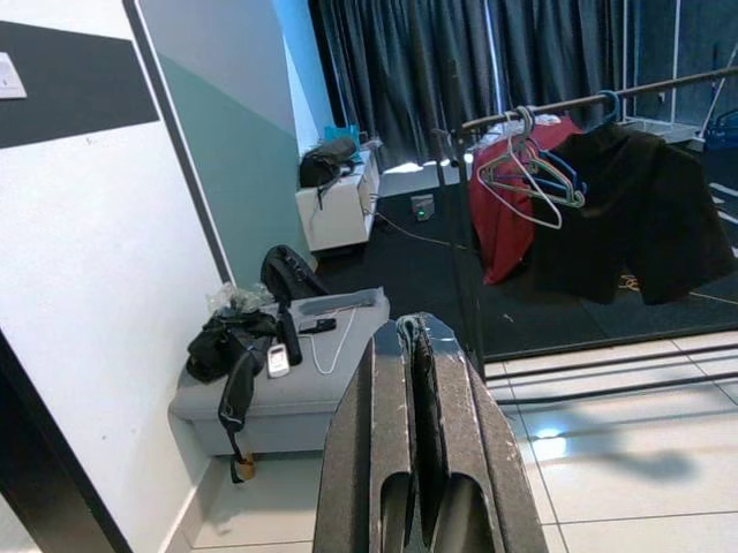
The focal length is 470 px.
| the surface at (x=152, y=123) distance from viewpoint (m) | 1.189 |
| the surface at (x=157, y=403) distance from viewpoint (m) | 1.040 |
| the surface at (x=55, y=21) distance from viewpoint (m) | 0.931 |
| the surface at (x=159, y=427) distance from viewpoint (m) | 1.037 |
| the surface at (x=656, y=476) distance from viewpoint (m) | 1.001 |
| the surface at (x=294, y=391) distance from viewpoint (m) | 1.013 |
